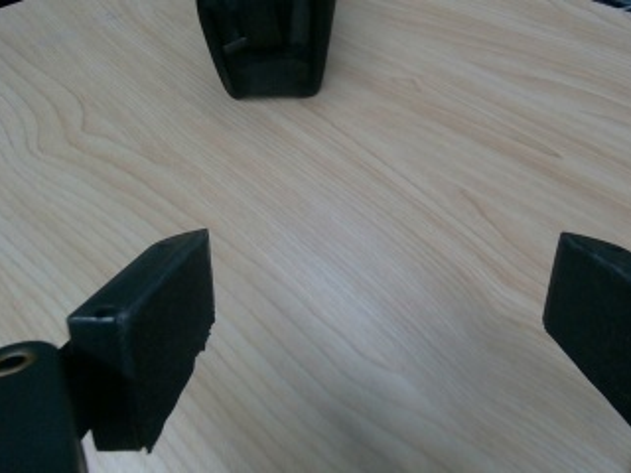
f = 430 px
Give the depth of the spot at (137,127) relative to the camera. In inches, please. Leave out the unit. 10.0
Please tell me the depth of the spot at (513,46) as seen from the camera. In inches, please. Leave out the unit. 11.6
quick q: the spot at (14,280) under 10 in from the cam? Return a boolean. true
